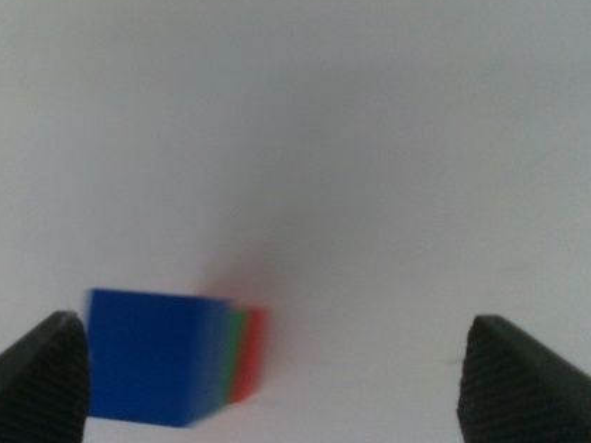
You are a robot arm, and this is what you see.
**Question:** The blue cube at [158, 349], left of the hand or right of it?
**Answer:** Left

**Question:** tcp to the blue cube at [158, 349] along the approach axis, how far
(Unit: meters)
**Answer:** ~0.124 m

